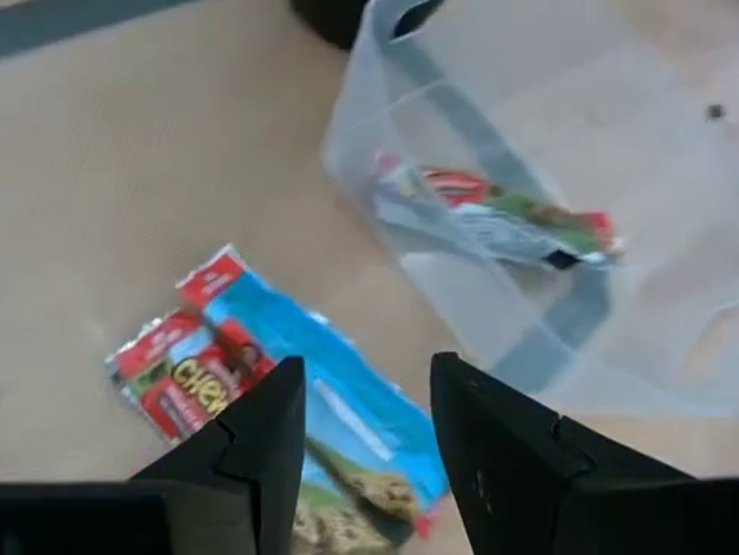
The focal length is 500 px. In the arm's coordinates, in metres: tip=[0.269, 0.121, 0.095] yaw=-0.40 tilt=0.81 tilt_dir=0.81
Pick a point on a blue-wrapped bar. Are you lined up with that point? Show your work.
Blue-wrapped bar: at (345, 417)
Where the gripper would land if lowered straight down: (254, 425)
Gap right in the picture ~ 0.030 m
Gap up in the picture ~ 0.002 m
Picture right, in the arm's axes = (cos(yaw), sin(yaw)) = (cos(-0.40), sin(-0.40)) = (0.921, -0.389)
Picture up, in the arm's axes = (-sin(yaw), cos(yaw)) = (0.389, 0.921)
Move = gap right * picture right + gap up * picture up = 0.030 * (0.921, -0.389) + 0.002 * (0.389, 0.921) = (0.028, -0.010) m
New position = tip + move = (0.269, 0.121) + (0.028, -0.010) = (0.297, 0.111) m
Distance to move = sqrt(0.028**2 + (-0.010)**2) = 0.030 m
Lined up (within 0.02 m)? 0.030 >= 0.02, so no
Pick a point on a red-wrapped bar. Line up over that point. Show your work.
Red-wrapped bar: at (183, 378)
Where the gripper would land if lowered straight down: (254, 425)
Gap right in the picture ~ -0.031 m
Gap up in the picture ~ 0.014 m
Picture right, in the arm's axes = (cos(yaw), sin(yaw)) = (cos(-0.40), sin(-0.40)) = (0.921, -0.389)
Picture up, in the arm's axes = (-sin(yaw), cos(yaw)) = (0.389, 0.921)
Move = gap right * picture right + gap up * picture up = -0.031 * (0.921, -0.389) + 0.014 * (0.389, 0.921) = (-0.023, 0.025) m
New position = tip + move = (0.269, 0.121) + (-0.023, 0.025) = (0.246, 0.146) m
Distance to move = sqrt((-0.023)**2 + 0.025**2) = 0.034 m
Already lined up (within 0.02 m)? 0.034 >= 0.02, so no
